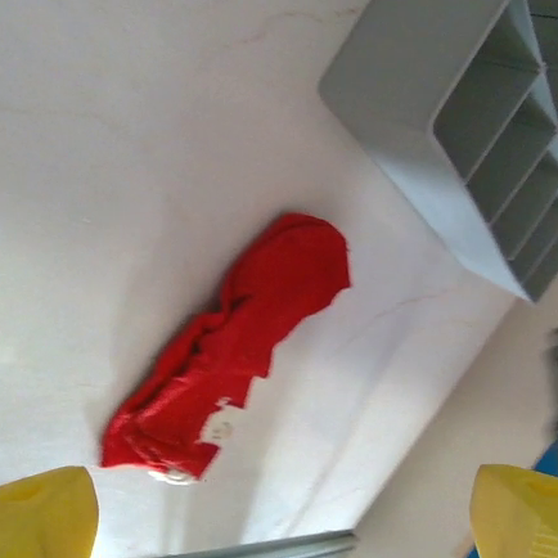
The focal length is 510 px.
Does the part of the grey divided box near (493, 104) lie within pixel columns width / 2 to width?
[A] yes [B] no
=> A
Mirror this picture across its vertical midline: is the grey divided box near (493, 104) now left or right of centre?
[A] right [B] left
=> B
